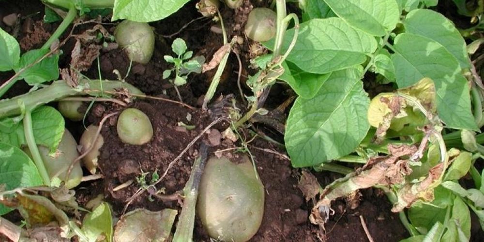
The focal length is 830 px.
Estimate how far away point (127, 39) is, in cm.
75.7
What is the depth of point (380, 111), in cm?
70.7
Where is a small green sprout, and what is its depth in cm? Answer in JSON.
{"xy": [182, 63], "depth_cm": 77.0}
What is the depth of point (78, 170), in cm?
72.5
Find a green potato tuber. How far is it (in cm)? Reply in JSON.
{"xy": [62, 160], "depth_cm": 71.8}
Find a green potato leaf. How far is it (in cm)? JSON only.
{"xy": [328, 45], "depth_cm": 73.0}
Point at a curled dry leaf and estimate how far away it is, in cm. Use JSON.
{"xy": [365, 179], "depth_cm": 71.4}
